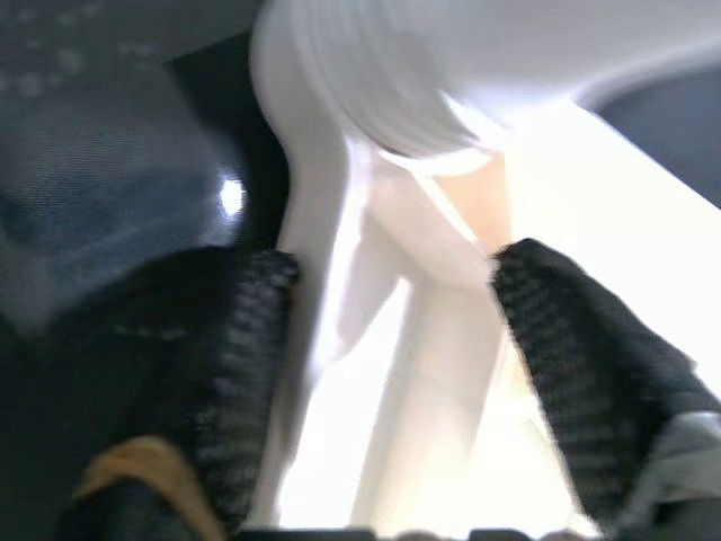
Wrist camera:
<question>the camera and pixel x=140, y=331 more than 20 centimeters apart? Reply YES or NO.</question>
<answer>NO.</answer>
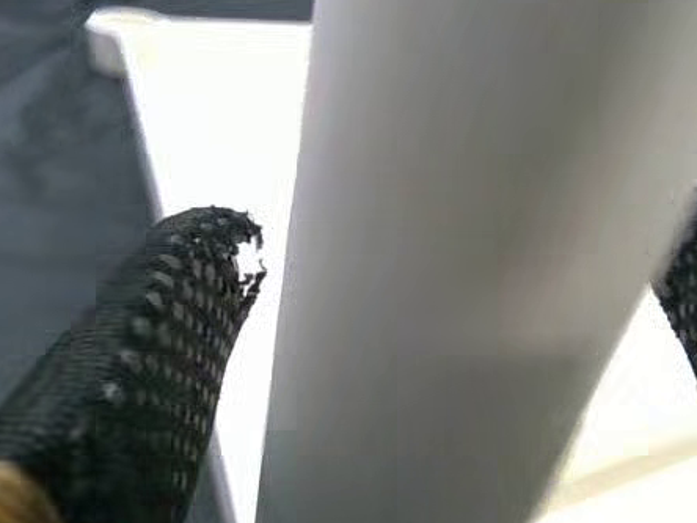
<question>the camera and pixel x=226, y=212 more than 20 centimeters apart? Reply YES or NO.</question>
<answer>NO.</answer>
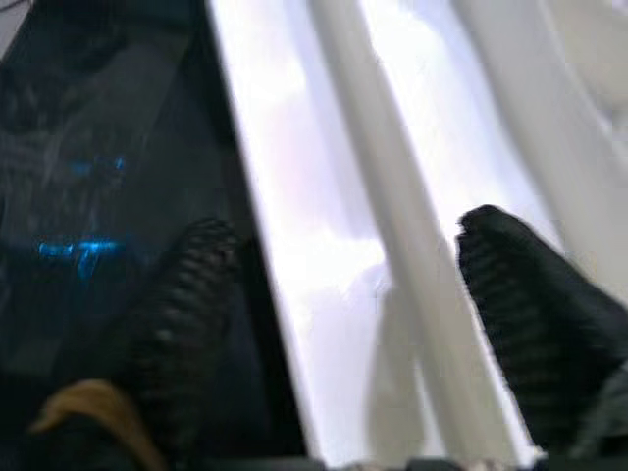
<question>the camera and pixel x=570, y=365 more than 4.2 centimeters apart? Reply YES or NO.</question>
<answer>YES.</answer>
